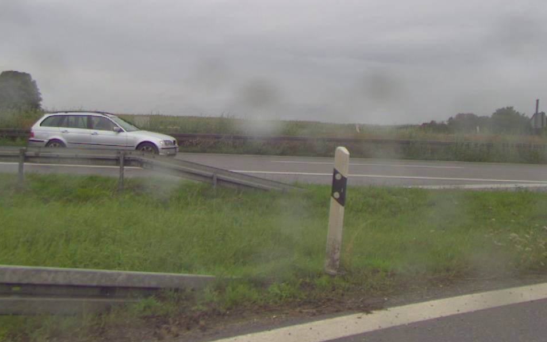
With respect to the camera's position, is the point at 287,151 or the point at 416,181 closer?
the point at 416,181

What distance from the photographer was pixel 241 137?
76.0 ft

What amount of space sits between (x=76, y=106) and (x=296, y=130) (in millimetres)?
10075

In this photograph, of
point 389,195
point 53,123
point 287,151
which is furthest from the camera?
point 287,151

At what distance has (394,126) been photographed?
2515 cm

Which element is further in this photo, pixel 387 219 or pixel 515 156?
pixel 515 156

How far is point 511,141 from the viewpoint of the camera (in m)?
23.3

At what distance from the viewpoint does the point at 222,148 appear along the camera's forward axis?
22872mm

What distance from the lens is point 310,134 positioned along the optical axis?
23.4 metres

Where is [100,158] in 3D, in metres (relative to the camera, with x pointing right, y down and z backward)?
(-3.36, -0.23, -10.74)

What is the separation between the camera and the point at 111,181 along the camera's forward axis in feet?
35.6

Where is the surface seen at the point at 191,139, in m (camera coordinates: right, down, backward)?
(-3.46, -1.28, -23.46)

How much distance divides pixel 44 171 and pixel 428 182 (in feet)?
26.7

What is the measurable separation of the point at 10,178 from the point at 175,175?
318 cm

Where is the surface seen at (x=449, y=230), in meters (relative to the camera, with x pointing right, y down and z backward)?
(2.48, 0.79, -8.47)

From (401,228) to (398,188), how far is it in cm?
344

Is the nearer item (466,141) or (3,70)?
(466,141)

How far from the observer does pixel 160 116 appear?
970 inches

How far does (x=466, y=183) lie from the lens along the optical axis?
11307mm

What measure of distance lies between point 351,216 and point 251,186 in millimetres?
2310

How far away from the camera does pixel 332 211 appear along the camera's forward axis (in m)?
9.58

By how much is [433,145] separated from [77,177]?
638 inches

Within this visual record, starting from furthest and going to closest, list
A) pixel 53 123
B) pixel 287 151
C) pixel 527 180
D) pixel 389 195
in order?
pixel 287 151, pixel 53 123, pixel 527 180, pixel 389 195
